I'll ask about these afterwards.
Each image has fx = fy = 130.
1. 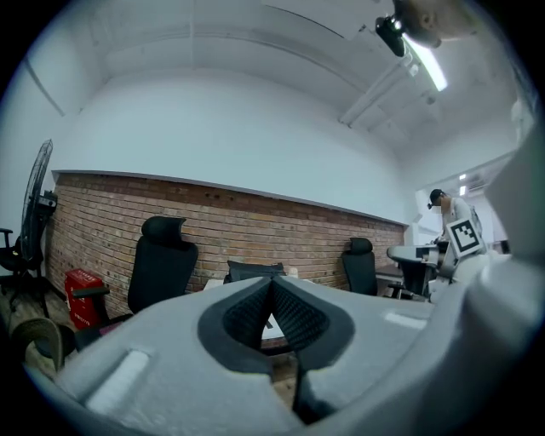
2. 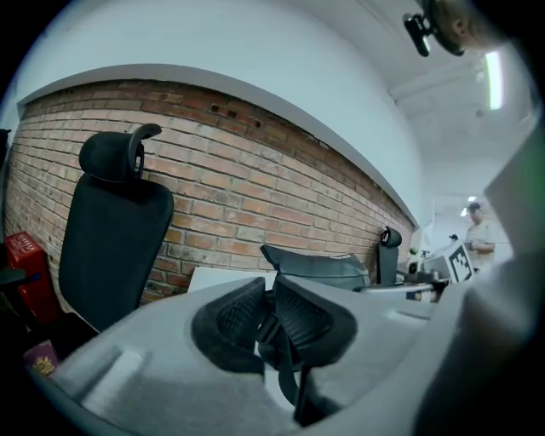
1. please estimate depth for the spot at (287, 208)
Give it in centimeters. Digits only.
56.0
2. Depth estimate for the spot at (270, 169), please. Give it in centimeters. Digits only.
51.5
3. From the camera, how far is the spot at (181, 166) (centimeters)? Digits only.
38.4
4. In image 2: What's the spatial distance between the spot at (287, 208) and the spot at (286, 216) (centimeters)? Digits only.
3.4
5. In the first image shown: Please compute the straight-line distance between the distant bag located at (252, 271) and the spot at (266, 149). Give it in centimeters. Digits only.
91.2
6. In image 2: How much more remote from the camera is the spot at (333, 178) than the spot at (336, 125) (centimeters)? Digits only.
18.6
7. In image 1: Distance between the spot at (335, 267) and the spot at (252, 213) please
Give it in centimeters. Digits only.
97.8
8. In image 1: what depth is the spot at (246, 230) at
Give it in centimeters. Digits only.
96.5
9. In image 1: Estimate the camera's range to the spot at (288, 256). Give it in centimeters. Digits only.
103.5
